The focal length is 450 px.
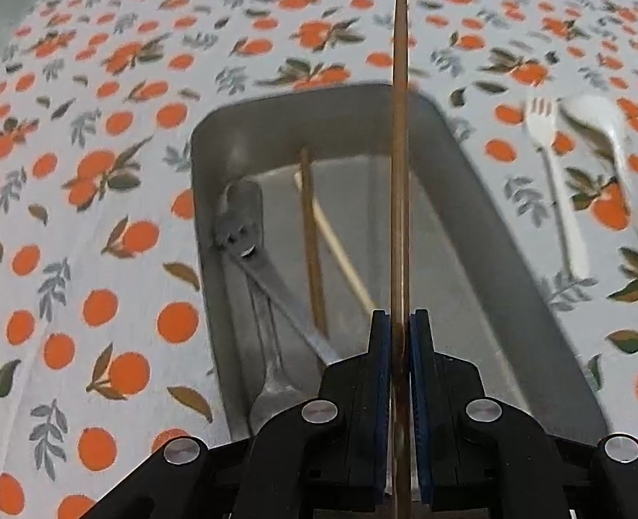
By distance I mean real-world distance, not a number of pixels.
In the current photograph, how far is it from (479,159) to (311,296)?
14.0 cm

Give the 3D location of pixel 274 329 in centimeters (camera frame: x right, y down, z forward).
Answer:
(-2.1, 3.2, 20.4)

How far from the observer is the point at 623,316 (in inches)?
7.93

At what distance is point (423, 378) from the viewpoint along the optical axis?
92 millimetres

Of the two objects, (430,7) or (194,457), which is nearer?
(194,457)

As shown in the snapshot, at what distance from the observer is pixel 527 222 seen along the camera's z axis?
236mm

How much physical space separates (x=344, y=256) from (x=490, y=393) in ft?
0.32

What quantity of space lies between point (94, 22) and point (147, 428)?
388 millimetres

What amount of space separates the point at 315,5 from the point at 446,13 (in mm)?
125

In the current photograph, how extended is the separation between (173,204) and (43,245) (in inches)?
3.47

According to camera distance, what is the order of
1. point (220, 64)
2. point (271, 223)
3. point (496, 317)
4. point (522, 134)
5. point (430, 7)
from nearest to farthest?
1. point (496, 317)
2. point (271, 223)
3. point (522, 134)
4. point (220, 64)
5. point (430, 7)

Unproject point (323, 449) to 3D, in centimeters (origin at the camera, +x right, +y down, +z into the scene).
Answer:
(0.0, 3.4, 7.6)

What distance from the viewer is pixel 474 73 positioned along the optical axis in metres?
0.31

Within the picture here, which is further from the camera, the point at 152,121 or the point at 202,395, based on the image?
the point at 152,121

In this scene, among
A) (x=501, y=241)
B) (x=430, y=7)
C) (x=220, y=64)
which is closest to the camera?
(x=501, y=241)

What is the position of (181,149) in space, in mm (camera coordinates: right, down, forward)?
(-88, -66, 266)

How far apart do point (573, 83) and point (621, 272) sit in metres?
0.19

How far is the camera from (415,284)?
216 mm

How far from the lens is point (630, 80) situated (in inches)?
12.57

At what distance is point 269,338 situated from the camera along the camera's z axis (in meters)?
0.20

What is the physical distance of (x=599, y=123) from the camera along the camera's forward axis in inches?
10.17

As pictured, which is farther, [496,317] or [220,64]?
[220,64]

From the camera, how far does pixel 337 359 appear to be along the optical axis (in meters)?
0.19
